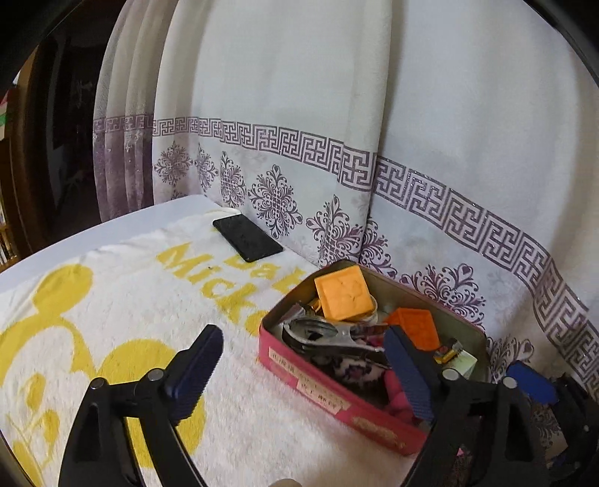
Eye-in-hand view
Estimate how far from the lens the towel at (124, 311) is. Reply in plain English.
About 24.5 centimetres from the camera.
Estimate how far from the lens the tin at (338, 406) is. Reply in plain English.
About 17.6 centimetres from the camera.
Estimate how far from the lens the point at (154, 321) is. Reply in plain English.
About 24.8 centimetres from the camera.
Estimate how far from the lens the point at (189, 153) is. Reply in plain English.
About 57.6 centimetres from the camera.
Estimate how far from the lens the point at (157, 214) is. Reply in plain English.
About 48.7 centimetres from the camera.
